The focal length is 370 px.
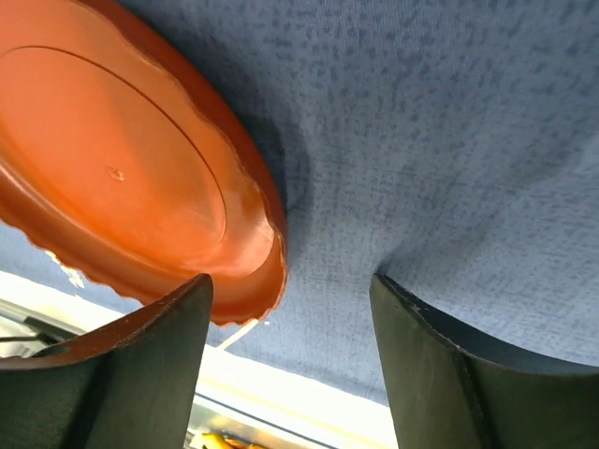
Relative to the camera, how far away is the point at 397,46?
79 mm

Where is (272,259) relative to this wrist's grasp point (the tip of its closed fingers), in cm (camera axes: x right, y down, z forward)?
(-0.7, -0.7, 0.1)

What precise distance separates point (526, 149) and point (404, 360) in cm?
6.4

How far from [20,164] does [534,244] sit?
221 mm

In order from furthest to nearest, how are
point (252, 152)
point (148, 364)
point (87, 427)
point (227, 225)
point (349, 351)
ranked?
point (349, 351)
point (227, 225)
point (252, 152)
point (148, 364)
point (87, 427)

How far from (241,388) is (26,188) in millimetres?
300

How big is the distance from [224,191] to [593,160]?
0.11 metres

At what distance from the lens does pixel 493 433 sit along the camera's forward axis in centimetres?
6.2

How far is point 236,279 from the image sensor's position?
0.596ft

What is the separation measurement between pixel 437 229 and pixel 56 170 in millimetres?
171

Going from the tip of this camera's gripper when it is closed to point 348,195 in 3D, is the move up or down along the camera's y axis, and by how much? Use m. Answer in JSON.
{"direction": "up", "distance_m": 0.031}

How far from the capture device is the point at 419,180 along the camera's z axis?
0.10 m

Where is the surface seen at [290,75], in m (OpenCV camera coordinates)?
(-0.002, -0.039, 0.093)

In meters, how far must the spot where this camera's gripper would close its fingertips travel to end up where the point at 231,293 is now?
0.05

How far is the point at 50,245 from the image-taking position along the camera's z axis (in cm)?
20.4

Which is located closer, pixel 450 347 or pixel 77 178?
pixel 450 347

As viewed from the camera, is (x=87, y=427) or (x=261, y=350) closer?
(x=87, y=427)

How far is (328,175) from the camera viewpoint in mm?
115

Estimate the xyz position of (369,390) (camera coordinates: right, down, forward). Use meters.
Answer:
(0.049, 0.113, 0.254)

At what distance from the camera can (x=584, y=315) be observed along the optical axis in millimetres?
123

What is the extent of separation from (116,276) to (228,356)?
0.469 ft

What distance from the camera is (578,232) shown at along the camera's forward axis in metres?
0.10

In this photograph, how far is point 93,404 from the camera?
0.199ft

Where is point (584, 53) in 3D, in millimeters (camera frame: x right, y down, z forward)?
(54, -33, 69)

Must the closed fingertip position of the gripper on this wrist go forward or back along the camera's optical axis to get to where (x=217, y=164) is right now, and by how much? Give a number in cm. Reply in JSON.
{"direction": "back", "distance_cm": 2.2}

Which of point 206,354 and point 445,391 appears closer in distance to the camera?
point 445,391

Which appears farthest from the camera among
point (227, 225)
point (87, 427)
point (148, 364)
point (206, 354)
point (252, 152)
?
point (206, 354)
